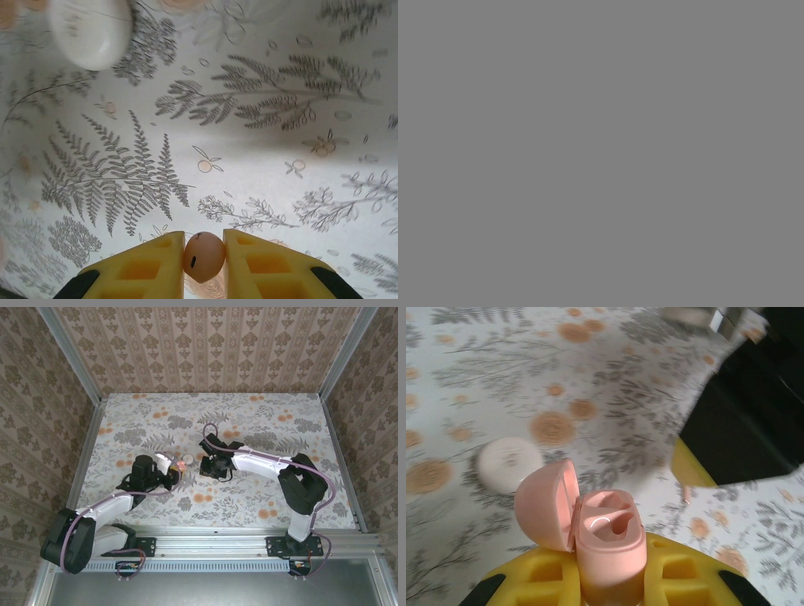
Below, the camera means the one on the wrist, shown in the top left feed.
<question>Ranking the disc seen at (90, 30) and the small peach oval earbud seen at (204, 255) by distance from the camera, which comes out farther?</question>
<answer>The disc</answer>
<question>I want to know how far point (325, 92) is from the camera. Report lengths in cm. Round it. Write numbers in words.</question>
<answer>Eleven centimetres</answer>
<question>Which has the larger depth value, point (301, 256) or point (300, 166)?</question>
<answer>Point (300, 166)</answer>
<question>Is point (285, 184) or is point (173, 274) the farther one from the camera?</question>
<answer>Point (285, 184)</answer>
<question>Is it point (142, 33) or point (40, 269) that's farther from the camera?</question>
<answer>Point (40, 269)</answer>
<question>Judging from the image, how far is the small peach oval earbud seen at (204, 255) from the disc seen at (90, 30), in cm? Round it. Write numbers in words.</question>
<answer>Twelve centimetres</answer>
